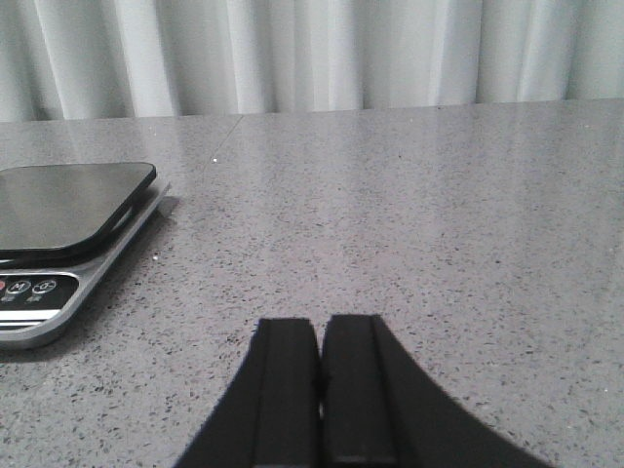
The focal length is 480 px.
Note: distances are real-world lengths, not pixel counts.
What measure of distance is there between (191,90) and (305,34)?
0.18 metres

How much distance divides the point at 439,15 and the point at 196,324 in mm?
541

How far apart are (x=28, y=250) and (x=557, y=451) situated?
28.0 centimetres

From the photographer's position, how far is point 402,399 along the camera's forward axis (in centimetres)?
7.5

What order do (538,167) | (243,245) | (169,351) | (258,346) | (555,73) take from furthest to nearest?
1. (555,73)
2. (538,167)
3. (243,245)
4. (169,351)
5. (258,346)

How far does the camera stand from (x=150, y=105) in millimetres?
702

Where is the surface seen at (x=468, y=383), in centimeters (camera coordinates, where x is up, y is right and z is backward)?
(-7.2, 7.1, -21.6)

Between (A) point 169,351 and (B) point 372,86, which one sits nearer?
(A) point 169,351

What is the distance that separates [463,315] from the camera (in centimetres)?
25.8

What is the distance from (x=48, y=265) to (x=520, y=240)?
0.30m

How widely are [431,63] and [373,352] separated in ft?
2.09

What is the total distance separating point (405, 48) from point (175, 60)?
12.54 inches

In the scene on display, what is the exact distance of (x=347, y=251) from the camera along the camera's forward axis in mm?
325

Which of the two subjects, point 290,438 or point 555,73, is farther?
point 555,73

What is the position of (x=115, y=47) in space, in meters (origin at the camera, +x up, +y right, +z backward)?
(0.253, -0.279, -0.699)

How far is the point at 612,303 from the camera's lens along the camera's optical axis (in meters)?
0.26

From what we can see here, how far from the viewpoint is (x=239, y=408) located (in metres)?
0.08

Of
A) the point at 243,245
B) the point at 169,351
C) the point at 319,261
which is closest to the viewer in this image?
the point at 169,351

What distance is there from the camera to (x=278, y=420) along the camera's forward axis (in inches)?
2.90

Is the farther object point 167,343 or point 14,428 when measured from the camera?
point 167,343

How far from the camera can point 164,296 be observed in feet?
0.94

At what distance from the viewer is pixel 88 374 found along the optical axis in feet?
0.77

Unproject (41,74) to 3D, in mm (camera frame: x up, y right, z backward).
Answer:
(222, -401, -728)
